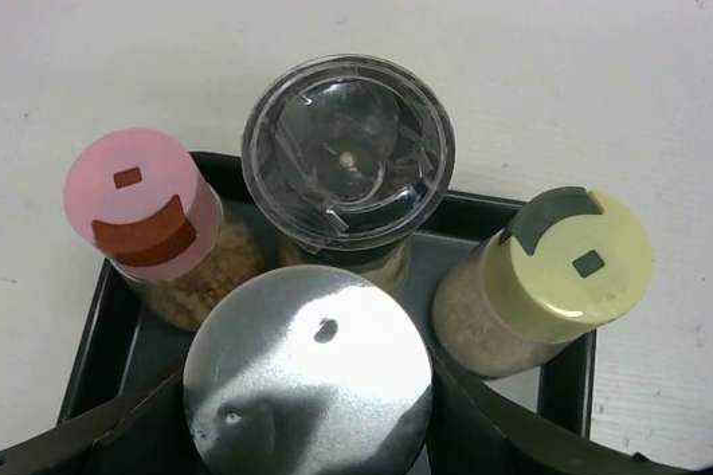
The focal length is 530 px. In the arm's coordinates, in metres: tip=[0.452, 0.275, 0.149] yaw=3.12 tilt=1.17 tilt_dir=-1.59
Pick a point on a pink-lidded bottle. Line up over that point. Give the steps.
Pink-lidded bottle: pixel (134, 208)
Where the gripper would land: (313, 363)
Error right in the image ≈ -0.061 m
Error up in the image ≈ 0.055 m
Image right, in the arm's axes = (cos(yaw), sin(yaw)) = (cos(3.12), sin(3.12)) = (-1.000, 0.022)
Image up, in the arm's axes = (-sin(yaw), cos(yaw)) = (-0.022, -1.000)
Move = error right · image right + error up · image up = -0.061 · (-1.000, 0.022) + 0.055 · (-0.022, -1.000) = (0.060, -0.056) m
Target = tip + move = (0.452, 0.275) + (0.060, -0.056) = (0.512, 0.219) m
Length of the move = √(0.060² + (-0.056)²) = 0.082 m
Lined up before moving (within 0.02 m)? 0.082 ≥ 0.02, so no
